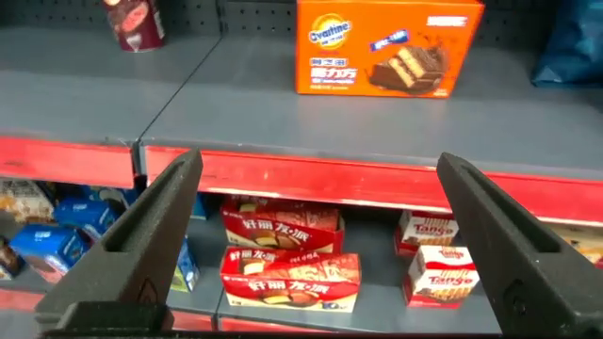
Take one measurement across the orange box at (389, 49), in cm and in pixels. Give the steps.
Actual size: about 17.8 cm
Opposite edges: (296, 49), (467, 49)
Size in the image = 467 - 296 = 171 px
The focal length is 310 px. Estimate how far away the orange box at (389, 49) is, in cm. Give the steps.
Distance from the camera = focal length * actual size / size in the image = 310 * 17.8 / 171 = 32.3 cm
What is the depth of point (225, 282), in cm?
53.8
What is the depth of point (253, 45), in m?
0.488
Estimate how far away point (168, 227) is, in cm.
9.0
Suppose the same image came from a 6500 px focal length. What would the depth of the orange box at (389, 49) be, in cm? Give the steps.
Distance from the camera = focal length * actual size / size in the image = 6500 * 17.8 / 171 = 676.6 cm
